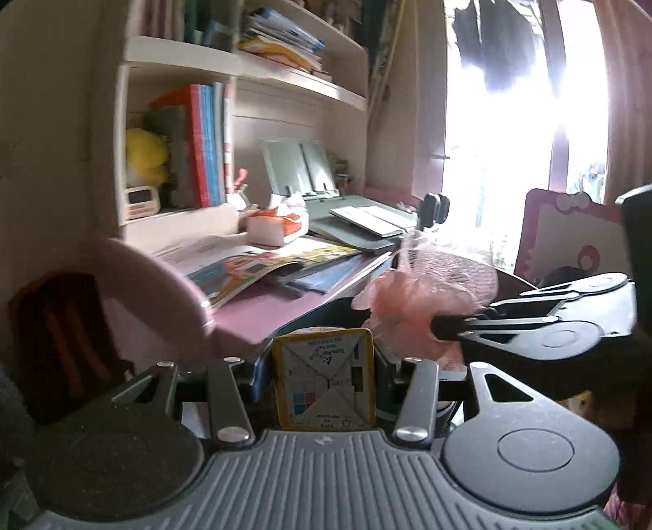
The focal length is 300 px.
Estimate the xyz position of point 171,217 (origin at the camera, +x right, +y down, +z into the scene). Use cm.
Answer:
(-32.3, -11.4, 58.6)

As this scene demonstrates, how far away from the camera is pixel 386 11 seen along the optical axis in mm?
986

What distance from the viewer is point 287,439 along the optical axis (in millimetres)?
59

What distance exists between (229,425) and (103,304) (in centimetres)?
73.7

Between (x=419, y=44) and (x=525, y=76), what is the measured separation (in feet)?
2.062

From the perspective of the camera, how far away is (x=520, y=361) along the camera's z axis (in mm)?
110

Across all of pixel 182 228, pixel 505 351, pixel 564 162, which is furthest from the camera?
pixel 564 162

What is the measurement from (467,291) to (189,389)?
0.178 metres

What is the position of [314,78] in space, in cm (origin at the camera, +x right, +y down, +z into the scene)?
(-3.2, -65.7, 89.8)

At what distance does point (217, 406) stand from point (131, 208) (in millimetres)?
596

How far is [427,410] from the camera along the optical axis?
6.8 cm

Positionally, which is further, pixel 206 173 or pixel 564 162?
pixel 564 162

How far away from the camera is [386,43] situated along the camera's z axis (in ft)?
3.524

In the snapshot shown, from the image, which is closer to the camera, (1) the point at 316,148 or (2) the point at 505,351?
(2) the point at 505,351

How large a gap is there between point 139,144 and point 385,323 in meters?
0.616

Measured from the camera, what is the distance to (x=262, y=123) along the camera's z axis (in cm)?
98.2

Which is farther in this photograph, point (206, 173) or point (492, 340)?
point (206, 173)

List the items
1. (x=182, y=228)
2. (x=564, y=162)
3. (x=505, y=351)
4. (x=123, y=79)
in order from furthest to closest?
(x=564, y=162)
(x=182, y=228)
(x=123, y=79)
(x=505, y=351)

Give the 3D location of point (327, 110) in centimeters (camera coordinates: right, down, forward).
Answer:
(2.0, -74.9, 129.5)

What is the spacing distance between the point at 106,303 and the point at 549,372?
2.633ft

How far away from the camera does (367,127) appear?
1.310 m

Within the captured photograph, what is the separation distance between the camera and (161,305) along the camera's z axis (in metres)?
0.421

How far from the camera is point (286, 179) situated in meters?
0.963
